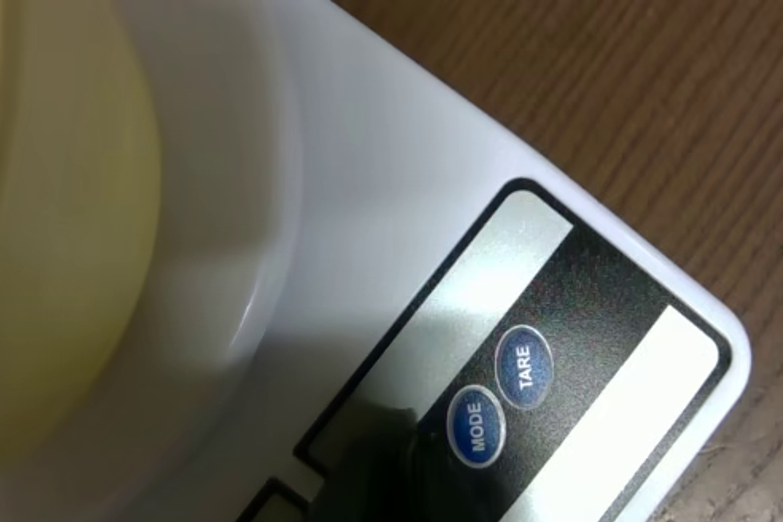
<question>are my fingertips left of the TARE button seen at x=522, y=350?</question>
<answer>yes</answer>
<question>How should the scale seen at x=468, y=303 be displaced, using the camera's left/right, up/down and forward/back directions, so that it sits where the TARE button seen at x=522, y=350 is? Roughly is fine.</question>
<answer>right by 1 centimetre, then down by 1 centimetre, then back by 0 centimetres</answer>
